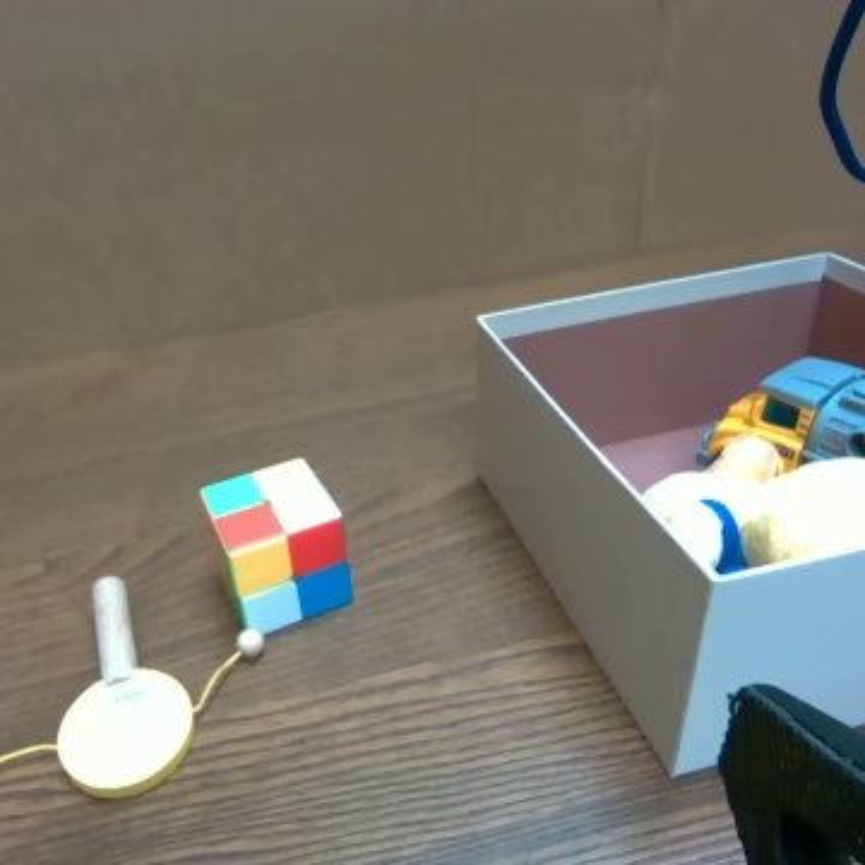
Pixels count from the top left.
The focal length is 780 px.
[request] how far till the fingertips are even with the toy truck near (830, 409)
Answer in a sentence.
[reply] The remaining forward travel before the fingers are even with the toy truck near (830, 409) is 22.5 cm.
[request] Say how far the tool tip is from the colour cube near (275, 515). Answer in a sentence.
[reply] From the fingertips, the distance to the colour cube near (275, 515) comes to 23.1 cm.
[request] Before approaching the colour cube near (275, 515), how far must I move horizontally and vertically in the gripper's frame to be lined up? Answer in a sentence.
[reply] The alignment correction needed for the colour cube near (275, 515) in the gripper frame is 3.0 cm left and 10.0 cm down.
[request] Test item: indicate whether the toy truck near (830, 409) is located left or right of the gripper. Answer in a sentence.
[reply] To bring the tool in line with the toy truck near (830, 409), nudge it right.
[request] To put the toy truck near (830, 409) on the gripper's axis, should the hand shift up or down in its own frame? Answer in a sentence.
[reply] In the gripper frame, the vertical direction toward the toy truck near (830, 409) is down.
